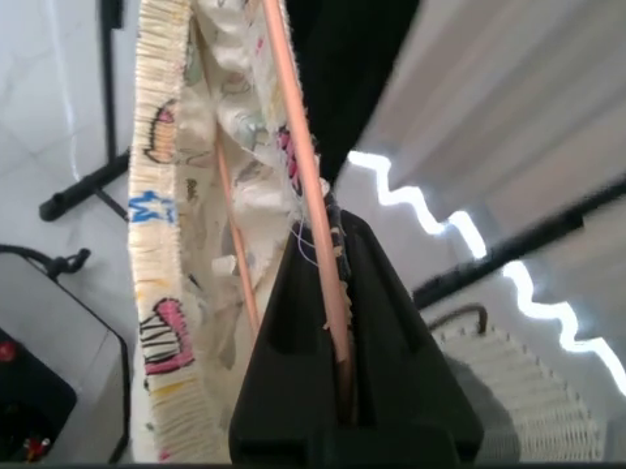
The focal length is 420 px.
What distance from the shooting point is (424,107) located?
3.828ft

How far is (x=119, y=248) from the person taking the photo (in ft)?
3.27

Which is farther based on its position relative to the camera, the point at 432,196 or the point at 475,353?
the point at 432,196

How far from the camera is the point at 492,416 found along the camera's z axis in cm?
90.0

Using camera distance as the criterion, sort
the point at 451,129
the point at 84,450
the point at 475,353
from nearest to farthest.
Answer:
1. the point at 84,450
2. the point at 475,353
3. the point at 451,129

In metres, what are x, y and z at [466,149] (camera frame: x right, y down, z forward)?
(0.415, -0.233, 1.156)

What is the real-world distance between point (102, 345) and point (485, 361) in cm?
73.4

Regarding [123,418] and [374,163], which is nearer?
[123,418]

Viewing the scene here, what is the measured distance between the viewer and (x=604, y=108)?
0.89 metres

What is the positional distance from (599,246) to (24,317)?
4.274 ft

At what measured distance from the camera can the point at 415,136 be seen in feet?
4.10

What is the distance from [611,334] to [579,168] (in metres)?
0.57

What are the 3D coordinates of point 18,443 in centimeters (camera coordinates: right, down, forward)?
(-42.8, 30.5, 57.9)

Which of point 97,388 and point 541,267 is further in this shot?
point 541,267

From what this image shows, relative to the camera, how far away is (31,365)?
62.3 cm

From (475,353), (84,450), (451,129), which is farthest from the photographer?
(451,129)

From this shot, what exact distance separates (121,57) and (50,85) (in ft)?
0.70

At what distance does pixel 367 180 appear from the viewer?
1.42 meters

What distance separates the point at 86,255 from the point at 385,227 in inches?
34.82

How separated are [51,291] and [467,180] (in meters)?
1.07

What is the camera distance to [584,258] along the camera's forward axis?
1161mm

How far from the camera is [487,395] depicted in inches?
35.46

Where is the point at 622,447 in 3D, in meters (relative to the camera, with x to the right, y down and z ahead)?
(0.926, 0.639, 1.281)
